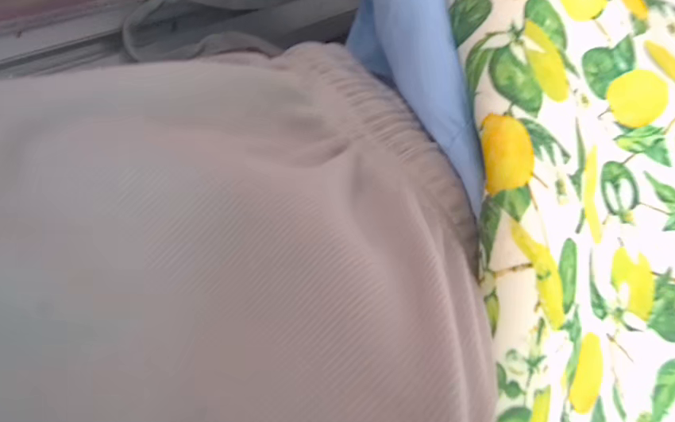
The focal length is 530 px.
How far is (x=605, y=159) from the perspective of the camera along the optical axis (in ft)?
0.56

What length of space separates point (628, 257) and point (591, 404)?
50 mm

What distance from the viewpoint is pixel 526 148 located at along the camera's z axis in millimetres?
147

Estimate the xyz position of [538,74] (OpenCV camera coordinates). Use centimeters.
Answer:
(6.3, -4.1, 15.8)

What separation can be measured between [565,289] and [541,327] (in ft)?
0.05

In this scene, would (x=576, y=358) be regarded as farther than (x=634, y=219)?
No

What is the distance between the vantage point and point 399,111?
17.0 centimetres

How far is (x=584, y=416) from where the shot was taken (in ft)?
0.50

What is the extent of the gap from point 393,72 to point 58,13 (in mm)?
160

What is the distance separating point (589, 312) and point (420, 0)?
0.376 feet

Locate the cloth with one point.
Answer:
[125,270]

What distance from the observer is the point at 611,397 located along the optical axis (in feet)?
0.53

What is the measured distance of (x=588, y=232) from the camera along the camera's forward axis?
15.8 cm

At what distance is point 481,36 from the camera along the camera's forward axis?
0.17 meters

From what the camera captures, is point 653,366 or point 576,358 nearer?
point 576,358

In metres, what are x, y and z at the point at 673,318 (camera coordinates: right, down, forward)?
(0.124, 0.038, 0.178)

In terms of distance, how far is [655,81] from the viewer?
0.18m

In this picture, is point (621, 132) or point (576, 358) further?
point (621, 132)
